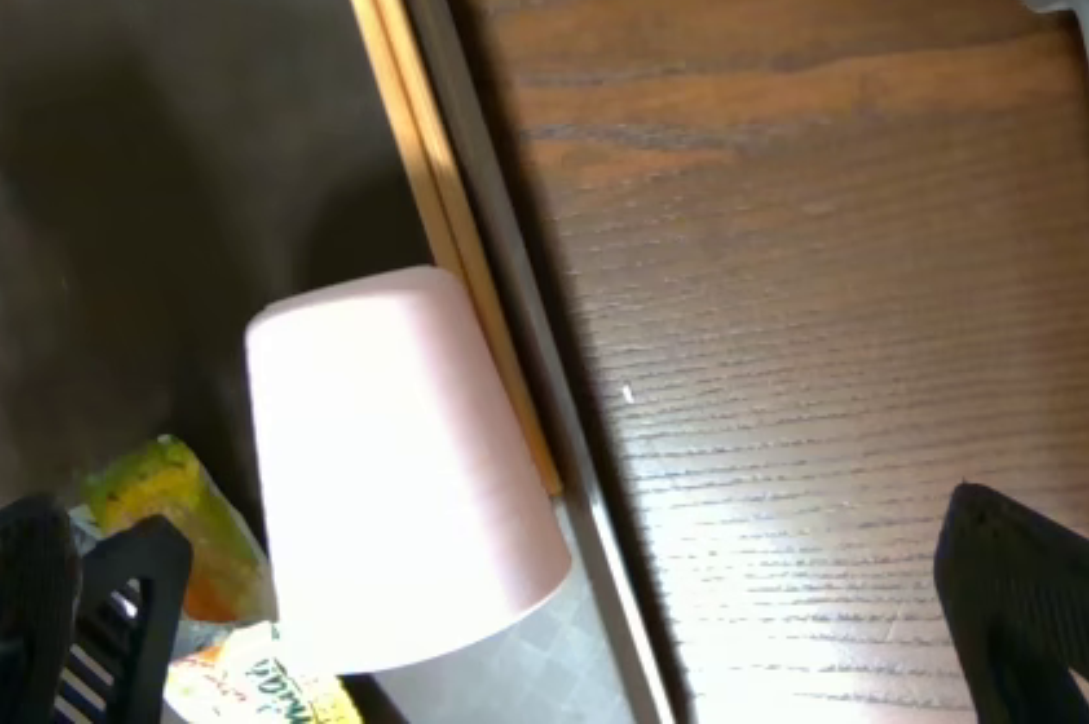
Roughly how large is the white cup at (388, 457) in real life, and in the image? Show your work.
Real size ≈ 8.6 cm
Edge pixels: (339, 286), (444, 652)
Size in the image = √((444 - 339)² + (652 - 286)²) = 381 px
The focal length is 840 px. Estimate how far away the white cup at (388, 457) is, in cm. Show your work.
Distance from the camera = focal length · real size / size in the image = 840 · 8.6 / 381 = 19.0 cm
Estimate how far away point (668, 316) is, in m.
0.240
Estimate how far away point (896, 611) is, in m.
0.238
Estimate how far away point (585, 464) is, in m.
0.237
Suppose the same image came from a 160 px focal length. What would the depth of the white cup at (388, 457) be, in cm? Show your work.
Distance from the camera = focal length · real size / size in the image = 160 · 8.6 / 381 = 3.6 cm
